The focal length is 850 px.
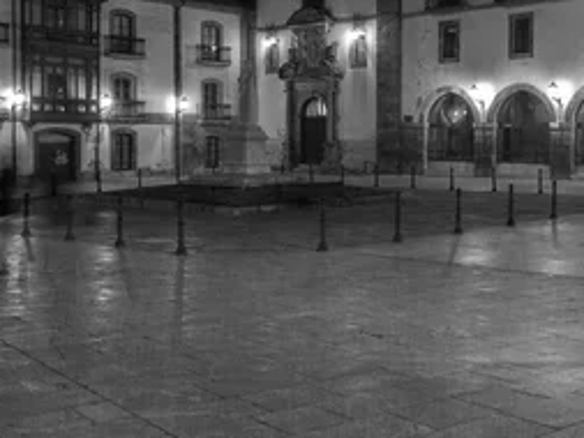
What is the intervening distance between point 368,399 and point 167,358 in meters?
1.90

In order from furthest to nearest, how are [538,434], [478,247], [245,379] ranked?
1. [478,247]
2. [245,379]
3. [538,434]

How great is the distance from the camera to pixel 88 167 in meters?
40.1

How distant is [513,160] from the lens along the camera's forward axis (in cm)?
3815

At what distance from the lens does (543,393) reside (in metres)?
5.78

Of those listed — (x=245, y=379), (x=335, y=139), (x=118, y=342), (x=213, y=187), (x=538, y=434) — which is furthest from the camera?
(x=335, y=139)

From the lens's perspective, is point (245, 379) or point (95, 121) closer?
point (245, 379)

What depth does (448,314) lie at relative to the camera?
8.45 meters

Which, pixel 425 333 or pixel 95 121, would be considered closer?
pixel 425 333

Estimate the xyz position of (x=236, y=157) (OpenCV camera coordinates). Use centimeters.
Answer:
(-158, -179, 2480)

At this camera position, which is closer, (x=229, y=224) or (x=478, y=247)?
(x=478, y=247)

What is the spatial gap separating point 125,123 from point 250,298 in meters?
33.6

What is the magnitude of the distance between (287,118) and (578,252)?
115 feet

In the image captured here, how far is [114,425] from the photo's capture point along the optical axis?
17.5ft

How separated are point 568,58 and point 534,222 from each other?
67.0 feet

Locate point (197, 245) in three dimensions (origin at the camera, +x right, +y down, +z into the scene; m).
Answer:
(-1.57, 0.42, 14.53)

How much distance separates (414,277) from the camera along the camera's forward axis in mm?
10734

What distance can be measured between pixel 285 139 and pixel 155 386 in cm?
4145

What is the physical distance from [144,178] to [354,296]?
101ft

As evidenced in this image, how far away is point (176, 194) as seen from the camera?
76.7 feet

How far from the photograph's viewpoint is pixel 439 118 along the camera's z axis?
4117 centimetres

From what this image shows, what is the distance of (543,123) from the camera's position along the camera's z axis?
37.5 meters

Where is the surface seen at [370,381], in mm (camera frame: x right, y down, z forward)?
(564, 1144, 6160)
